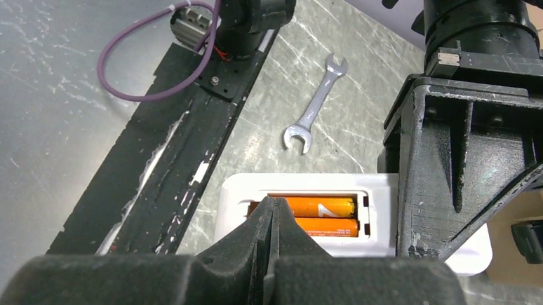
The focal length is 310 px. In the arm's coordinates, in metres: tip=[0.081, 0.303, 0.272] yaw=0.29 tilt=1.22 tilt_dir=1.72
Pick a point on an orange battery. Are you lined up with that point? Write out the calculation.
Orange battery: pixel (309, 207)
Spot straight below the gripper: (207, 245)
Gap right in the image ≈ 0.017 m
Gap up in the image ≈ -0.001 m
Image right, in the arm's axes = (cos(yaw), sin(yaw)) = (cos(0.29), sin(0.29)) = (0.958, 0.286)
Image up, in the arm's axes = (-sin(yaw), cos(yaw)) = (-0.286, 0.958)
Move = gap right × image right + gap up × image up = 0.017 × (0.958, 0.286) + (-0.001) × (-0.286, 0.958) = (0.017, 0.004) m
Goal = tip + move = (0.081, 0.303) + (0.017, 0.004) = (0.098, 0.307) m
Distance to move = √(0.017² + 0.004²) = 0.017 m
Lined up (within 0.02 m)? 0.017 < 0.02, so yes
